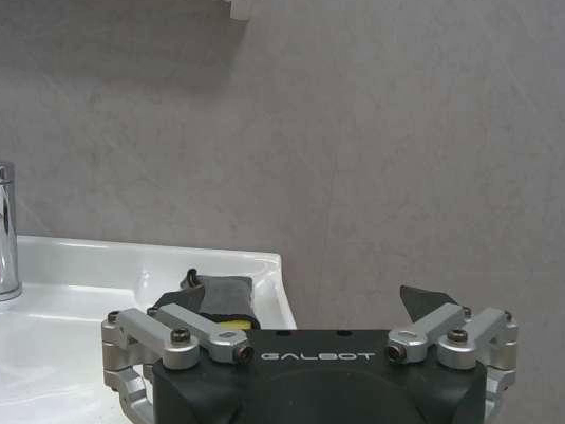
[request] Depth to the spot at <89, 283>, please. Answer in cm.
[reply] The depth is 62.9 cm.
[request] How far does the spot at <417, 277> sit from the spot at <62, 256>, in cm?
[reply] My estimate is 59.6 cm.
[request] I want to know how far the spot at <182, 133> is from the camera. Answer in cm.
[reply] Roughly 63.0 cm from the viewpoint.
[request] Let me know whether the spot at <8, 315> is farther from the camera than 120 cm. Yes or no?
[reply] no
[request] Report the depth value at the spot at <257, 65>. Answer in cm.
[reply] I'd estimate 62.4 cm.
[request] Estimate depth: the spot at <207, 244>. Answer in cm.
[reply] Somewhere near 67.5 cm.
